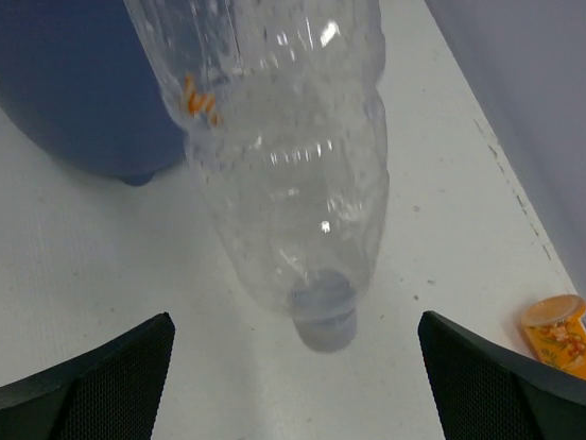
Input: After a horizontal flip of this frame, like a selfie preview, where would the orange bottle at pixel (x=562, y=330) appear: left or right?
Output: left
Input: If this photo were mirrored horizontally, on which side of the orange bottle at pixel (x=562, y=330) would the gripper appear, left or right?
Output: right
